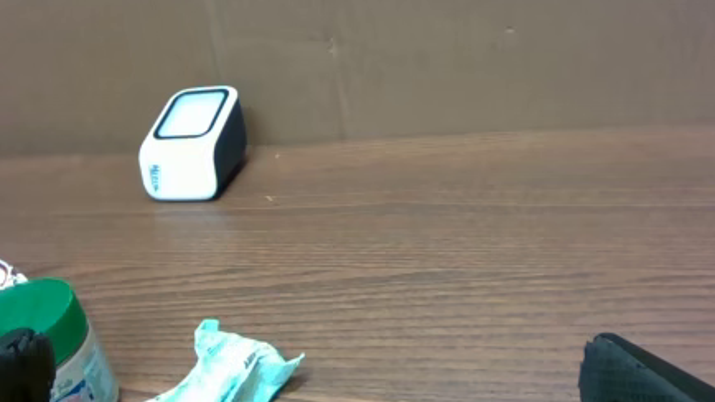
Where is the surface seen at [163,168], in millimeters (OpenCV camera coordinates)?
(-204, -34, 551)

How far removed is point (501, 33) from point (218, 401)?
45.2cm

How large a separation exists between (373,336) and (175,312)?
0.157m

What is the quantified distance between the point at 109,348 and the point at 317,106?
1.205 ft

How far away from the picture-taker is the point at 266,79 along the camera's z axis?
64.2 centimetres

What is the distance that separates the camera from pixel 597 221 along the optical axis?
17.42 inches

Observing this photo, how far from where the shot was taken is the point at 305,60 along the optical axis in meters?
0.618

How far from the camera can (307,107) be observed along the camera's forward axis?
25.58 inches

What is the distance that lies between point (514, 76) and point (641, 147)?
143 millimetres

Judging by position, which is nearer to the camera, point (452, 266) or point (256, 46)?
point (452, 266)

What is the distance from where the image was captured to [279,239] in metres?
0.479

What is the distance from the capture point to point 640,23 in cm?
52.9

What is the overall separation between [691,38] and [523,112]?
0.560 ft

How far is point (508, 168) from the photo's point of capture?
53.6cm

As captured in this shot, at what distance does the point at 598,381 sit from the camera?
9.4cm

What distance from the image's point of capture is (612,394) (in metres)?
0.090

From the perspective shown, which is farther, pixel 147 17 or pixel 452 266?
pixel 147 17

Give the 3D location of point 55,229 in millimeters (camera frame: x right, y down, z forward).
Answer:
(-322, 31, 553)

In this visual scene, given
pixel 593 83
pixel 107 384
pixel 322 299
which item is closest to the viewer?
pixel 107 384

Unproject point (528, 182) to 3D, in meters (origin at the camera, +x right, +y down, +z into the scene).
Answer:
(0.159, -0.019, 0.509)

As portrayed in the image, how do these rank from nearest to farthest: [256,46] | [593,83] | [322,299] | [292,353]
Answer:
[292,353] → [322,299] → [593,83] → [256,46]

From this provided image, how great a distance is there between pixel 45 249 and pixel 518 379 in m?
0.454

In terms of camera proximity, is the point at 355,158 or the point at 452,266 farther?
the point at 355,158
